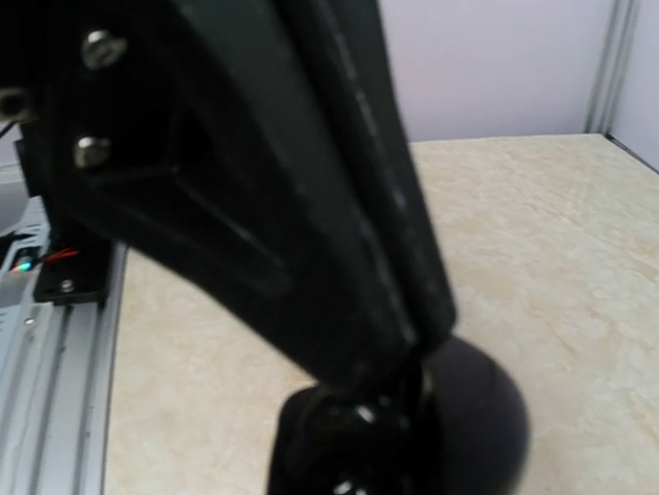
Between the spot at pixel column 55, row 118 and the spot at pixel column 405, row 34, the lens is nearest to the spot at pixel column 55, row 118.
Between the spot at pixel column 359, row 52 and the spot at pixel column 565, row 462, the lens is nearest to the spot at pixel column 359, row 52.
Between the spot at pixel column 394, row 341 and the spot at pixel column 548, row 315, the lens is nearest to the spot at pixel column 394, row 341.
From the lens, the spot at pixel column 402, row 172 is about 0.073 meters away.
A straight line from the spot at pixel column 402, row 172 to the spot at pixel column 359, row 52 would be 0.019 meters long.
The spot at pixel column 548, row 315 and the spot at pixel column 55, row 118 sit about 0.439 meters from each other.
